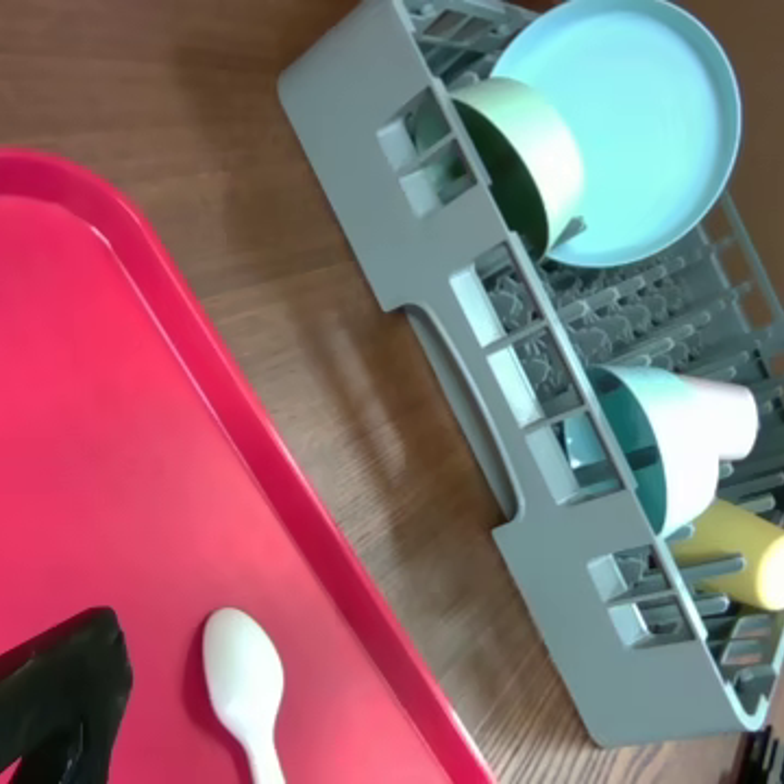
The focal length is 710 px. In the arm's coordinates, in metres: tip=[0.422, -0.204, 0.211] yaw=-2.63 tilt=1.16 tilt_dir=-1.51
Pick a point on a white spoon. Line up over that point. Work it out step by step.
White spoon: at (240, 652)
Spot straight below the gripper: (4, 726)
Error right in the image ≈ 0.076 m
Error up in the image ≈ 0.032 m
Image right, in the arm's axes = (cos(yaw), sin(yaw)) = (cos(-2.63), sin(-2.63)) = (-0.872, -0.490)
Image up, in the arm's axes = (-sin(yaw), cos(yaw)) = (0.490, -0.872)
Move = error right × image right + error up × image up = 0.076 × (-0.872, -0.490) + 0.032 × (0.490, -0.872) = (-0.051, -0.065) m
Goal = tip + move = (0.422, -0.204) + (-0.051, -0.065) = (0.371, -0.269) m
Distance to move = √((-0.051)² + (-0.065)²) = 0.083 m
Already lined up (within 0.02 m)? 0.083 ≥ 0.02, so no
